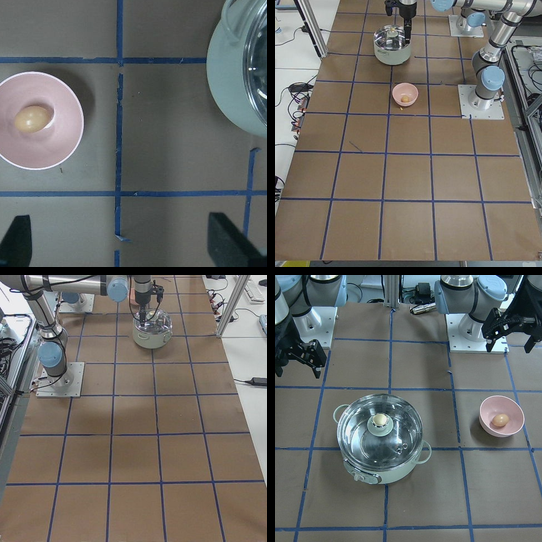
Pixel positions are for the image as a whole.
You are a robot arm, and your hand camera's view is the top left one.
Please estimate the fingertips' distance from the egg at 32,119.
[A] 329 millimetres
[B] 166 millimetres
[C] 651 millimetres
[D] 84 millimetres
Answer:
[A] 329 millimetres
